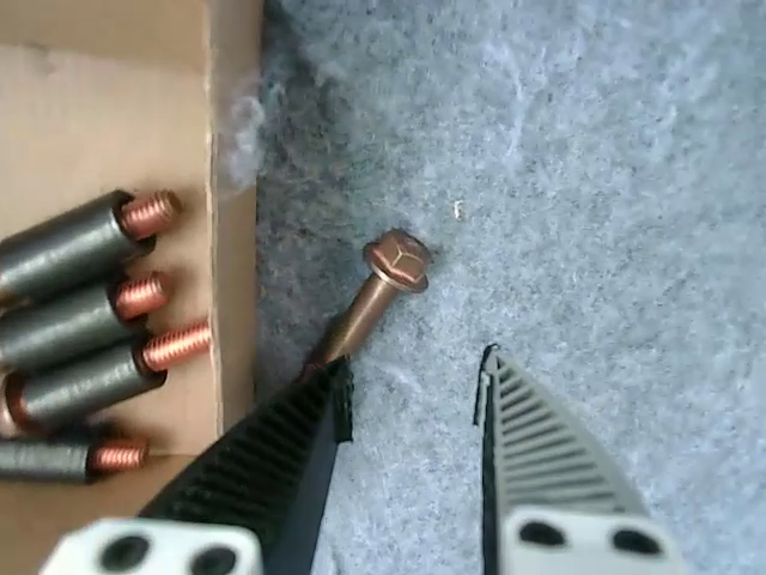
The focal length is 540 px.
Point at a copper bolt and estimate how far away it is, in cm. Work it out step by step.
Position in the image: (147, 216)
Opposite edges: (122, 226), (179, 202)
Size in pixels = sqrt((179 - 122)**2 + (226 - 202)**2) = 62 px
Real size ~ 1.5 cm
Depth = focal length * real size / size in pixels = 540 * 1.5 / 62 = 13.1 cm
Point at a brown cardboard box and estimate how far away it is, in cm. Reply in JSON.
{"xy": [117, 89], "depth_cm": 13.3}
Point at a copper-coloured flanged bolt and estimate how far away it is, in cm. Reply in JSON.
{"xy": [397, 258], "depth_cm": 14.4}
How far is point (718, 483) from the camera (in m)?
0.20
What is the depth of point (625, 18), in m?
0.13
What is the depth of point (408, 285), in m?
0.15
